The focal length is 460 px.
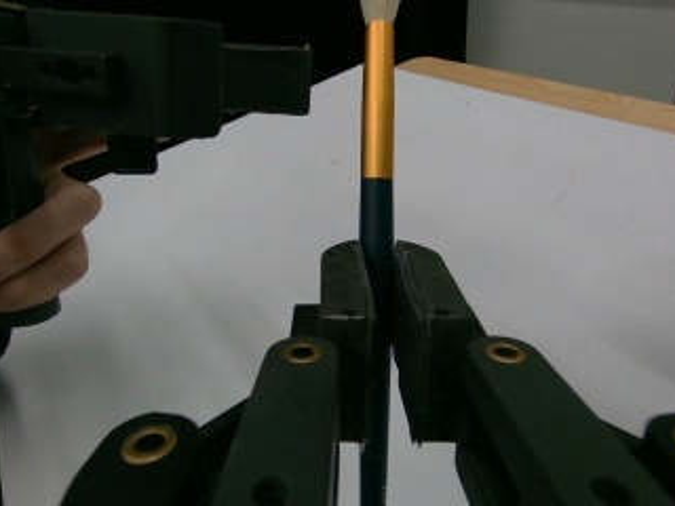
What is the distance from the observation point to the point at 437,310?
0.234 feet

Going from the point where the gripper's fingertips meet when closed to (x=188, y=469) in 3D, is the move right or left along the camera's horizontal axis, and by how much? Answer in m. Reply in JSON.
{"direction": "left", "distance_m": 0.026}

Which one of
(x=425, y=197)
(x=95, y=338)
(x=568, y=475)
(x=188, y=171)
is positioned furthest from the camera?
(x=188, y=171)

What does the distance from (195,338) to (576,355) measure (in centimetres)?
21.3

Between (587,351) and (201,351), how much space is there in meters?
0.210

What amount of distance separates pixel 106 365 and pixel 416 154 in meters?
0.293

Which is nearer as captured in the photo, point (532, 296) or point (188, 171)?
point (532, 296)

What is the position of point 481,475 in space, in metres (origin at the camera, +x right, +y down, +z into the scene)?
(0.021, 0.032, 0.066)

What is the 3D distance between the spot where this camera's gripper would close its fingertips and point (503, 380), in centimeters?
5.4

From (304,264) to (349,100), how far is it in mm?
293

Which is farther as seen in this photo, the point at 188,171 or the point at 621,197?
the point at 188,171

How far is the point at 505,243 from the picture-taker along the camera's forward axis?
298 millimetres

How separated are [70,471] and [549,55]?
1623 mm

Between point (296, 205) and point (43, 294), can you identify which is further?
point (296, 205)

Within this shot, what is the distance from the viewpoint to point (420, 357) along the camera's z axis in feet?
0.236

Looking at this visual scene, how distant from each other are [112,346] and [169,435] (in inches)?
10.37

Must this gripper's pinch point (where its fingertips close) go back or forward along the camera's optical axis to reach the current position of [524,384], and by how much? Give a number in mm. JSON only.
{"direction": "back", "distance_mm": 52}

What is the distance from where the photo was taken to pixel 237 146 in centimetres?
49.4

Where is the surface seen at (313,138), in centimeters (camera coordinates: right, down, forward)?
(-2.5, -11.9, 47.5)

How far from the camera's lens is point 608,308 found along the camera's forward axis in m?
0.243

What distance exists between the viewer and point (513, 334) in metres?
0.242

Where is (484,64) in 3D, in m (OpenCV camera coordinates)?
(0.521, -0.671, 1.619)

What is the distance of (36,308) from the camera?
0.194 meters

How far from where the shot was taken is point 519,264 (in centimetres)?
28.1

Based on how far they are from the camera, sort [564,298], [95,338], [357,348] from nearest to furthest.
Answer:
[357,348] → [564,298] → [95,338]

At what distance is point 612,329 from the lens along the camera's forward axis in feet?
0.765

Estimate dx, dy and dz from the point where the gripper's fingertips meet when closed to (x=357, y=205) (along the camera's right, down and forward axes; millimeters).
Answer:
(7, -44, 252)
